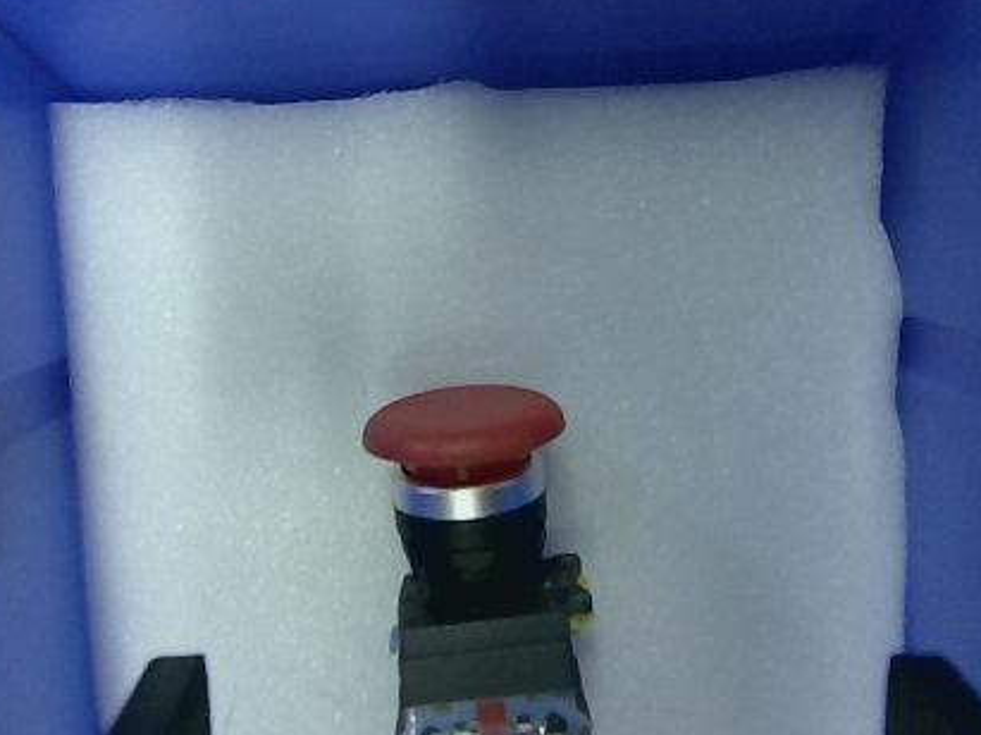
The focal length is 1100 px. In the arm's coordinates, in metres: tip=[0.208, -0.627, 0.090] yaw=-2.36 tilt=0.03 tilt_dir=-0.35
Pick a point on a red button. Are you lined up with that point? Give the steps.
Red button: at (469, 433)
Going straight down, the gripper lands at: (541, 569)
Offset right in the picture: about -0.014 m
Offset up in the picture: about 0.028 m
Picture right, in the arm's axes = (cos(yaw), sin(yaw)) = (cos(-2.36), sin(-2.36)) = (-0.710, -0.704)
Picture up, in the arm's axes = (-sin(yaw), cos(yaw)) = (0.704, -0.710)
Move = offset right * picture right + offset up * picture up = -0.014 * (-0.710, -0.704) + 0.028 * (0.704, -0.710) = (0.030, -0.010) m
New position = tip + move = (0.208, -0.627) + (0.030, -0.010) = (0.238, -0.637) m
Distance to move = sqrt(0.030^2 + (-0.010)^2) = 0.032 m
Lined up (within 0.02 m)? 0.032 >= 0.02, so no
